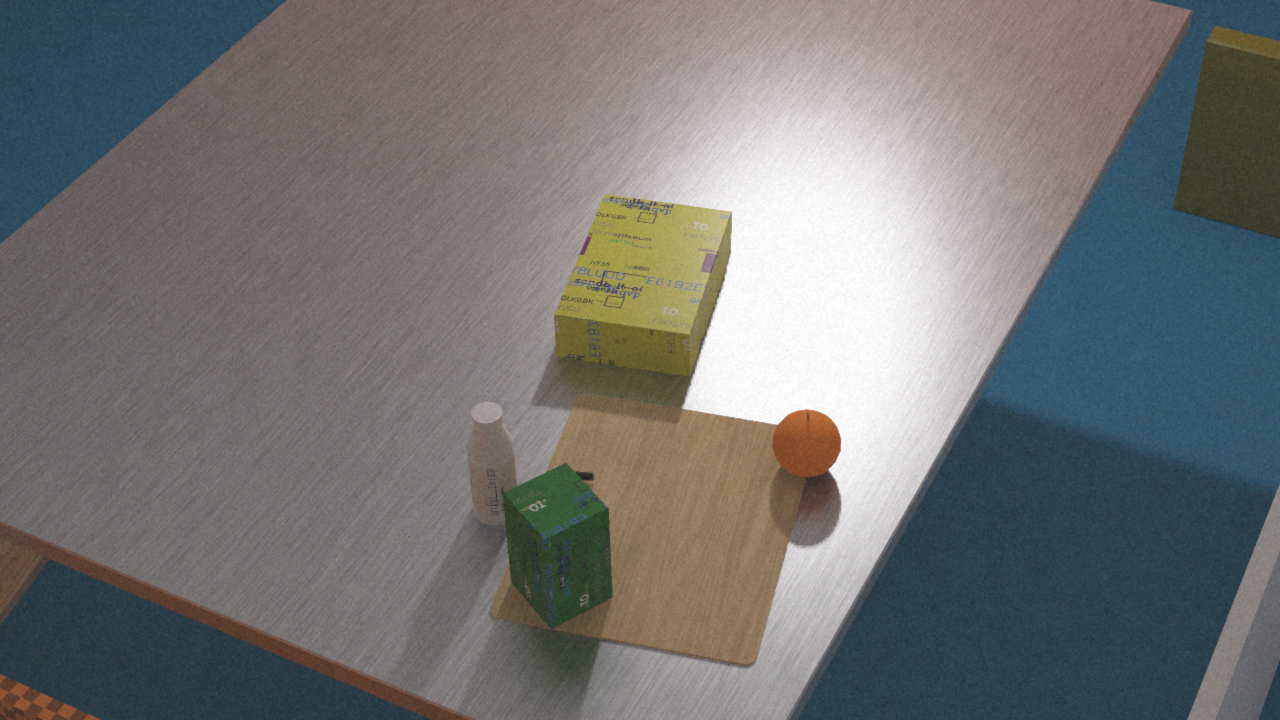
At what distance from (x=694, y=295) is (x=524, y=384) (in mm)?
206

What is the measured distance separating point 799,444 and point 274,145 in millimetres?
856

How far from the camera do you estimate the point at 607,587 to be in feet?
6.30

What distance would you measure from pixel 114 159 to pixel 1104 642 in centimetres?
148.6

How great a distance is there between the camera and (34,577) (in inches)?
116.10

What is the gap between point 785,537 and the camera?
1989mm

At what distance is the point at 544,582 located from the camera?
1868mm

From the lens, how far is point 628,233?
2255 mm

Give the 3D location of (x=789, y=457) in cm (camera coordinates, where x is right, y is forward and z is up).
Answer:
(14.9, 201.5, -9.7)

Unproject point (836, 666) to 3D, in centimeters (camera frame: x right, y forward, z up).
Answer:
(27.3, 280.0, -42.5)

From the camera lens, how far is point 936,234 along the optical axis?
2.34 meters

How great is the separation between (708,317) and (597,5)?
0.66 m

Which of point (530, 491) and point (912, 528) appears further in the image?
point (912, 528)

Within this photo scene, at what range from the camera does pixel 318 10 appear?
107.15 inches

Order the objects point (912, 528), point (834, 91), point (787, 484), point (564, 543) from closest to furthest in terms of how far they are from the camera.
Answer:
point (564, 543), point (787, 484), point (834, 91), point (912, 528)

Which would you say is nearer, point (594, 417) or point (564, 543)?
point (564, 543)

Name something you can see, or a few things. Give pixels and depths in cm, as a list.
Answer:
- box (644, 285): 218.7 cm

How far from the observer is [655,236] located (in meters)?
2.25
